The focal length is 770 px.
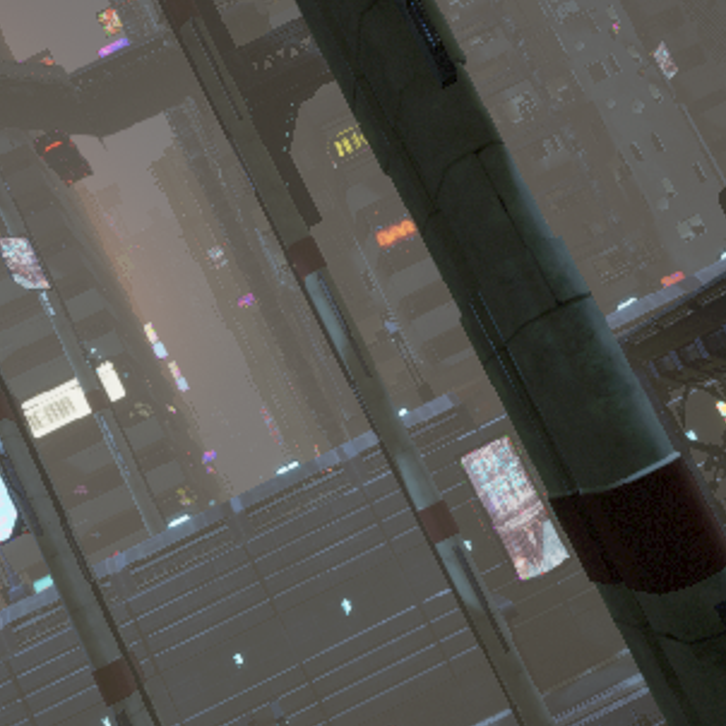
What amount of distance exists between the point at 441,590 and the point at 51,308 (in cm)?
2375

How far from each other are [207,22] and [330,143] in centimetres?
2222

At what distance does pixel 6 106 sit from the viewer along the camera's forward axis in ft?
150

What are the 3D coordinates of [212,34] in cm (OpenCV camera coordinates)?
(-508, -1063, 2679)

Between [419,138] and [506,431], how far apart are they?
2832 cm

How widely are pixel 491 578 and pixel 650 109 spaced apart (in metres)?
34.9

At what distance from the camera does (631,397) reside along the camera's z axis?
7526 mm

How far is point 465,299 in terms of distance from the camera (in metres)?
9.30

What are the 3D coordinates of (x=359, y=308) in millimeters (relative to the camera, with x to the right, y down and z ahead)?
(-372, -3081, 49649)

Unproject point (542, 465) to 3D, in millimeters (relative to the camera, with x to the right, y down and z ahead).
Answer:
(2076, 1255, 9075)

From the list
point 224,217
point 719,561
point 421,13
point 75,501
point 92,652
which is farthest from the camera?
point 224,217

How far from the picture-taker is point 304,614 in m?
33.9

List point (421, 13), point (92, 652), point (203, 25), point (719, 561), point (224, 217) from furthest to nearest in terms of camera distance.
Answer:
point (224, 217)
point (203, 25)
point (92, 652)
point (421, 13)
point (719, 561)

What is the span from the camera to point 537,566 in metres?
35.0

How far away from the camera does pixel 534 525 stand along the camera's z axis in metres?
35.4

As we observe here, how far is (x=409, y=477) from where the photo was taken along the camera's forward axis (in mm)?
22846

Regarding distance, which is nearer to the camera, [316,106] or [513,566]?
[513,566]

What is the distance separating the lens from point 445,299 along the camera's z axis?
47722 mm

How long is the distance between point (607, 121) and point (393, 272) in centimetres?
1796

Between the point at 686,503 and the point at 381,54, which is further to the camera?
the point at 381,54

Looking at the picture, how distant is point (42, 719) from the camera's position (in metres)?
32.1

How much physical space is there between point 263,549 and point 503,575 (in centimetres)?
1106
